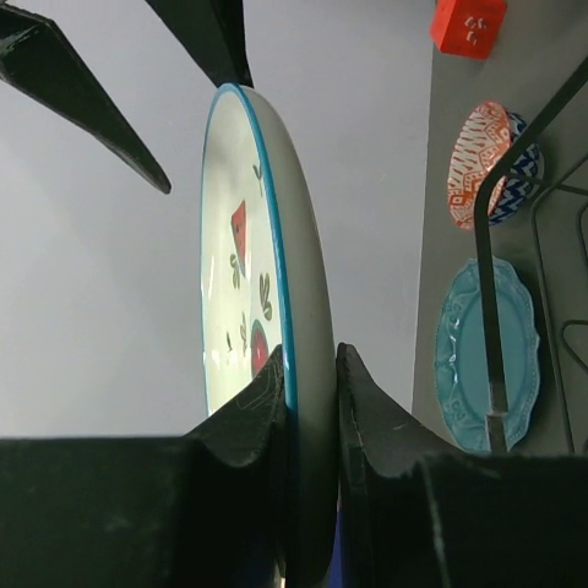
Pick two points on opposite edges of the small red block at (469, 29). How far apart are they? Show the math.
True size ≈ 7.4 cm
Opposite edges: (431, 29), (497, 29)
Size in the image = 497 - 431 = 66 px
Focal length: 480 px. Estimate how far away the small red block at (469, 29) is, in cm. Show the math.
Depth = focal length · true size / size in the image = 480 · 7.4 / 66 = 53.8 cm
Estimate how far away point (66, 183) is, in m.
0.645
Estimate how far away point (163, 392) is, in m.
0.656
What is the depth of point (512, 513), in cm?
3.1
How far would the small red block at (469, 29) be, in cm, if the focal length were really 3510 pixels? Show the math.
Depth = focal length · true size / size in the image = 3510 · 7.4 / 66 = 393.5 cm
